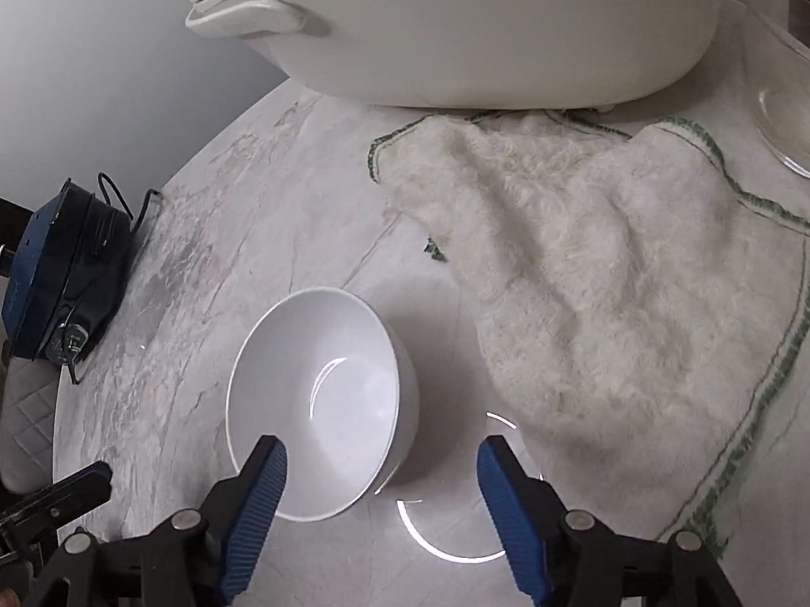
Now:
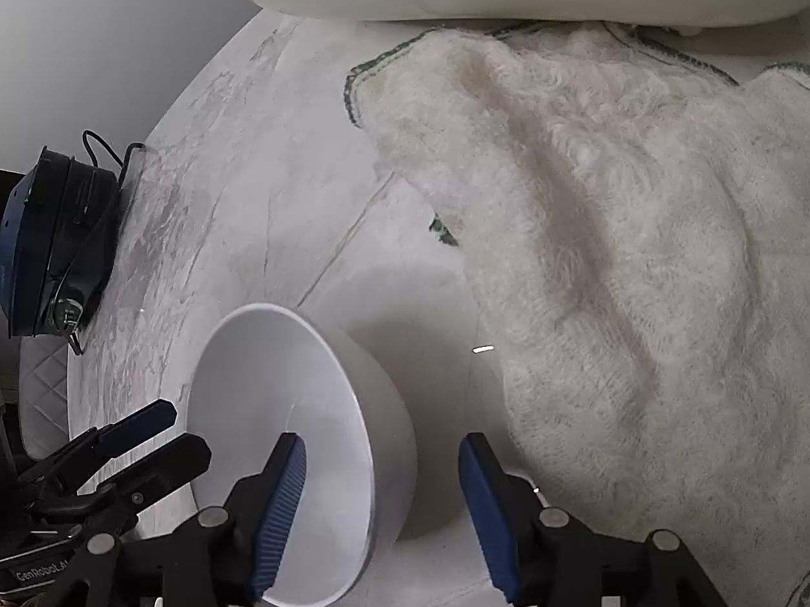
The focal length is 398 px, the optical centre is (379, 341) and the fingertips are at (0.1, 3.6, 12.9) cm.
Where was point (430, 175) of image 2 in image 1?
[427, 210]
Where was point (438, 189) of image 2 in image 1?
[432, 219]
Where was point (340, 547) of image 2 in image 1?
[351, 489]
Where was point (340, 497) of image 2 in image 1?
[357, 450]
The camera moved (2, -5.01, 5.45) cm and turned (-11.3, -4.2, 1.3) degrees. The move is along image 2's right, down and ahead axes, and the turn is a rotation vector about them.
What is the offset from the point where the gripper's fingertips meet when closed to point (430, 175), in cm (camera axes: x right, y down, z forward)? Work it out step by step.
Same point in image 1: (427, 210)
Lens distortion: small
Without the rotation = (427, 210) rotated by (11.3, 4.2, -1.3) degrees = (459, 112)
Disparity in y = 112 - 175 = -63 px
Pixels from centre = 112 - 341 = -229 px
Depth = (focal length · move down - pixels from centre · move ahead) / disparity = (398 · (-5.01) - (-229) · 5.45) / (-63) = (-1993.98 - (-1248.05)) / (-63) = -745.93 / (-63) = 11.8 cm
Right of the camera ≈ 1.6 cm
Down from the camera ≈ -5.2 cm
From the fingertips = (right, down, depth) - fingertips = (1.6, -5.2, 11.8) - (0.1, 3.6, 12.9) = (1.5, -8.8, -1.1) cm
Between the fingers? no
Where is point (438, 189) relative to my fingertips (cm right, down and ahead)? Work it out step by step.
Same point in image 1: (432, 219)
Lens distortion: small
Without the rotation = (432, 219) rotated by (11.3, 4.2, -1.3) degrees = (464, 122)
Disparity in y = 122 - 189 = -67 px
Pixels from centre = 122 - 341 = -219 px
Depth = (focal length · move down - pixels from centre · move ahead) / disparity = (398 · (-5.01) - (-219) · 5.45) / (-67) = (-1993.98 - (-1193.55)) / (-67) = -800.43 / (-67) = 11.9 cm
Right of the camera ≈ 1.9 cm
Down from the camera ≈ -4.8 cm
From the fingertips = (right, down, depth) - fingertips = (1.9, -4.8, 11.9) - (0.1, 3.6, 12.9) = (1.8, -8.4, -1.0) cm
Between the fingers? no
